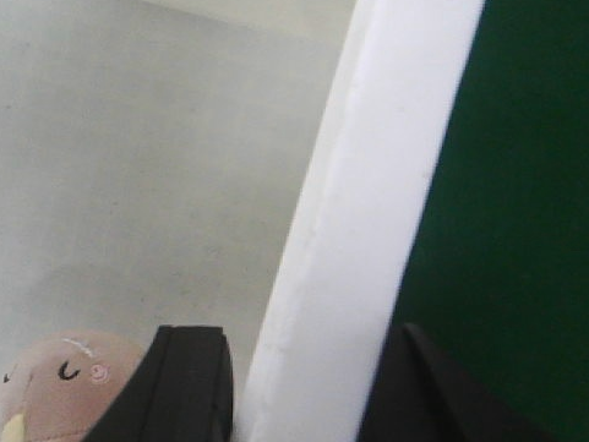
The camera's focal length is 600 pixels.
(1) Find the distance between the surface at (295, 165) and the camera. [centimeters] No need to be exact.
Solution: 32 centimeters
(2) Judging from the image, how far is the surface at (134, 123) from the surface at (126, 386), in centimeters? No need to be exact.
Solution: 25 centimeters
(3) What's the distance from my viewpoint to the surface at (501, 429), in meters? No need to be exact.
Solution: 0.08 meters
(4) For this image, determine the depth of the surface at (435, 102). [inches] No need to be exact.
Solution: 4 inches
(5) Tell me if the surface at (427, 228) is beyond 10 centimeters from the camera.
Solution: yes
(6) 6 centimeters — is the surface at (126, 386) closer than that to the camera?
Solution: no
